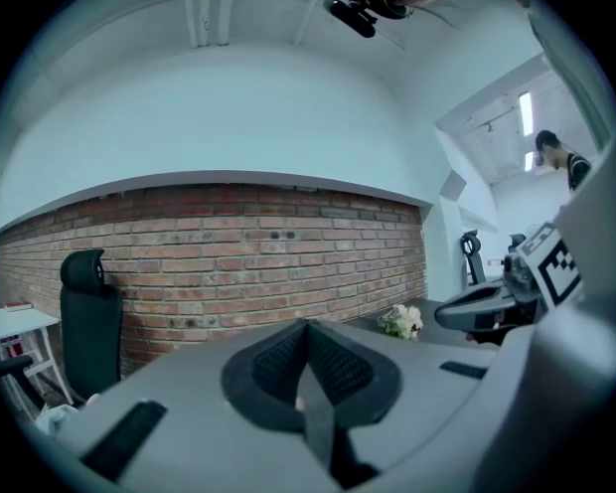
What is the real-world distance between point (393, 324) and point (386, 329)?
3.5cm

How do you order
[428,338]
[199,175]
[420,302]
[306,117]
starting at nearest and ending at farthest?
[428,338] → [199,175] → [306,117] → [420,302]

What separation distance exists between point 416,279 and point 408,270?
0.397 ft

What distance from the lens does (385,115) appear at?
2.777 feet

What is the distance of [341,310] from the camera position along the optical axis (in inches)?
27.71

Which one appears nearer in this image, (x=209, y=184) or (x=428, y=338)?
(x=428, y=338)

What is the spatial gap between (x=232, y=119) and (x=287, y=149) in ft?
0.94

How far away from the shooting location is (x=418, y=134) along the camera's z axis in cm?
87.5

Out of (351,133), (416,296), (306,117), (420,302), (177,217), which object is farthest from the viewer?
(416,296)

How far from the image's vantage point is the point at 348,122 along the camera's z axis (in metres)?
0.70

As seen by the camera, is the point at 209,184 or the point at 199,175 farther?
the point at 209,184

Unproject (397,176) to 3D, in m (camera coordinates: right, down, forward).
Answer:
(0.542, -0.424, 0.776)

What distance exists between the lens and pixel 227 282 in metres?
0.56

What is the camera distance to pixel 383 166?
2.421 ft

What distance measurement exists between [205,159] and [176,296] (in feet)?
1.80

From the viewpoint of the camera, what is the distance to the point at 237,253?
58.6cm

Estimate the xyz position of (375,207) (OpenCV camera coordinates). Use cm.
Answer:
(41.0, -24.1, 85.5)

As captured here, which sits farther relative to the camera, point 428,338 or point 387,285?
point 387,285

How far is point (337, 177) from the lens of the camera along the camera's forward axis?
62.4 centimetres

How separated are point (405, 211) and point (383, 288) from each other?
59.0 centimetres

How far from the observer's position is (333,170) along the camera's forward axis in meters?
0.62

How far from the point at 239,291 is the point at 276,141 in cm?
64.3

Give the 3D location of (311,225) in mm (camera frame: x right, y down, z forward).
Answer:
(16, -102, 708)
